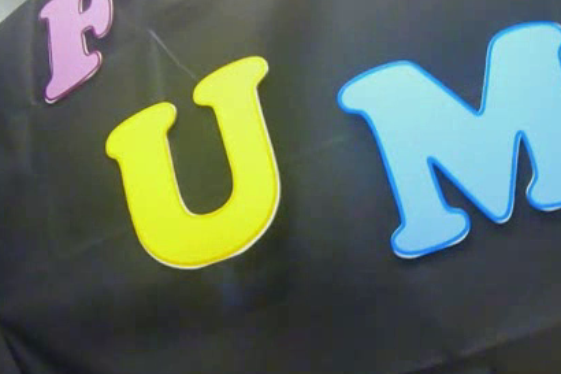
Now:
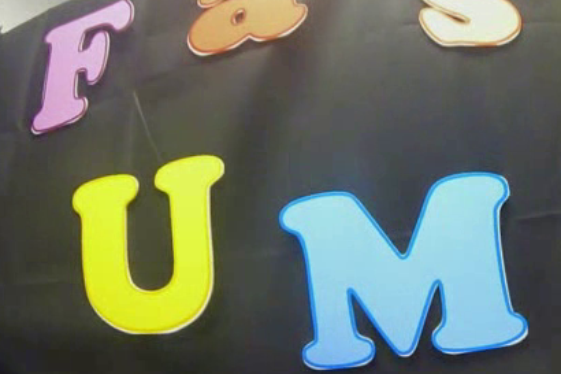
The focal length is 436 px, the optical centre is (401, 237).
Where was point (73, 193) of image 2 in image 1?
[105, 141]
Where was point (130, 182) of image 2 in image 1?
[166, 109]
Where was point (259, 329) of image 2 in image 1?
[337, 227]
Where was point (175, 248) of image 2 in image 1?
[230, 158]
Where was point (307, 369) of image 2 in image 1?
[399, 259]
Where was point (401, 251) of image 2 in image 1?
[475, 108]
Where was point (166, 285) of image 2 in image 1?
[226, 201]
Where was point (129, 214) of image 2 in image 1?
[171, 140]
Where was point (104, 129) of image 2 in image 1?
[125, 74]
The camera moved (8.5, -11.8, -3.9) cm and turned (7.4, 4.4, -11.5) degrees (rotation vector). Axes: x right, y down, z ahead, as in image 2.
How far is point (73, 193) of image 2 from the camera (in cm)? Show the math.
Match in image 1: (105, 141)
Lens distortion: too large to triangulate
Depth by eye: about 60.9 cm
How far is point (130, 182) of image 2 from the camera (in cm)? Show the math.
Match in image 1: (166, 109)
Lens distortion: too large to triangulate
Depth by eye: about 61.2 cm
